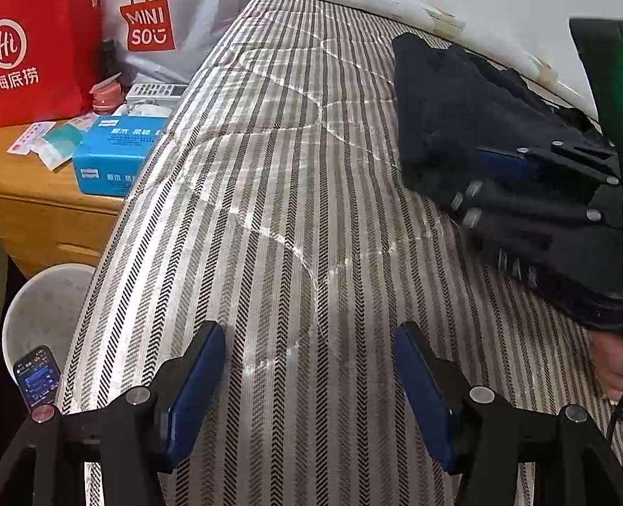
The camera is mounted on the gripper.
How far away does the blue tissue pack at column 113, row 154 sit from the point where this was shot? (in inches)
12

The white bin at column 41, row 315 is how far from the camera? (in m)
0.38

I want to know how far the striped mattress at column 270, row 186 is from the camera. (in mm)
170

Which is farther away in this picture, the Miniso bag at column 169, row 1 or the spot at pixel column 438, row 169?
Miniso bag at column 169, row 1

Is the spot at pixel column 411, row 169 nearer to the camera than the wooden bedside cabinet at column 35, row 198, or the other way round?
spot at pixel column 411, row 169

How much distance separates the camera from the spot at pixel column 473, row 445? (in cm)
6

